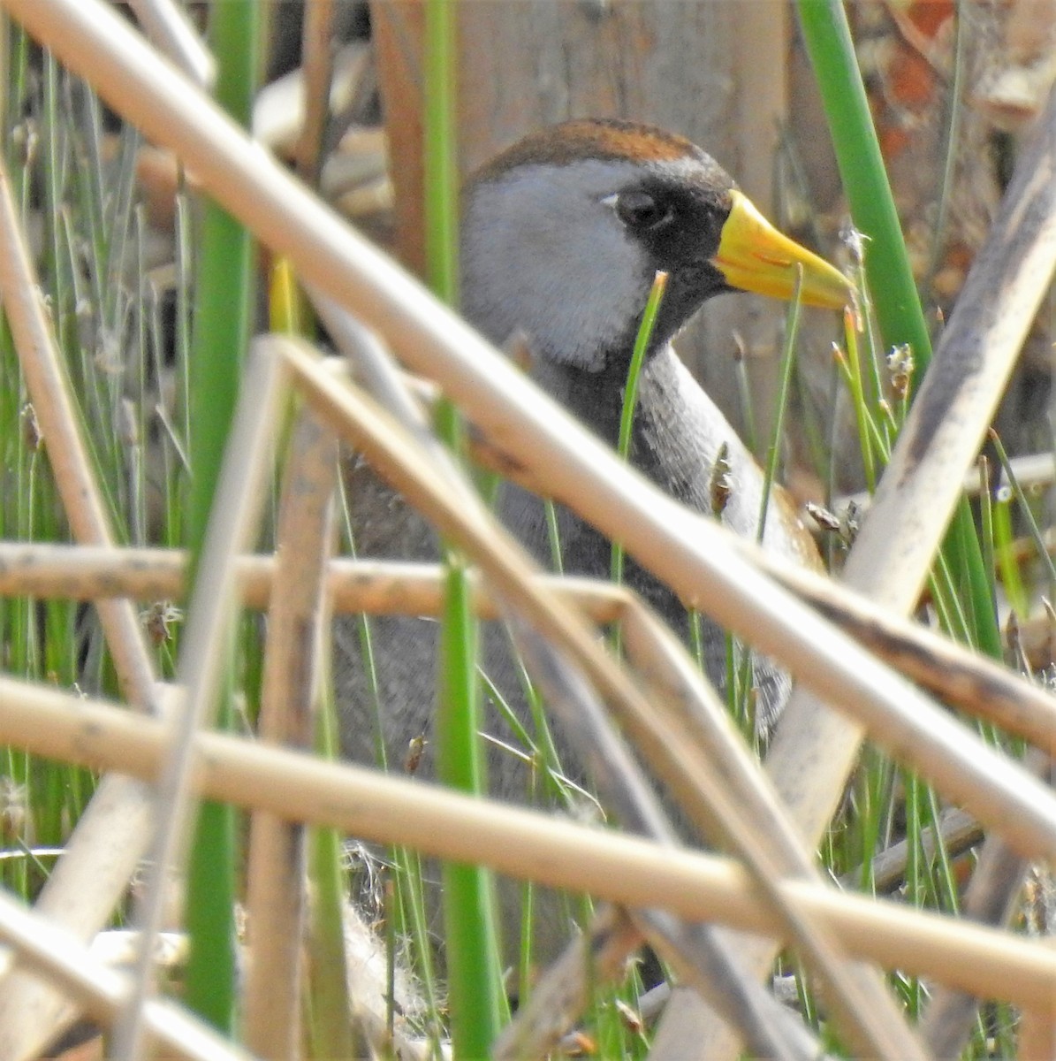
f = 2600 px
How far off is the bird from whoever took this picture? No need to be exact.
0.42 m
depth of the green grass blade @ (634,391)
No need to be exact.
0.35 m
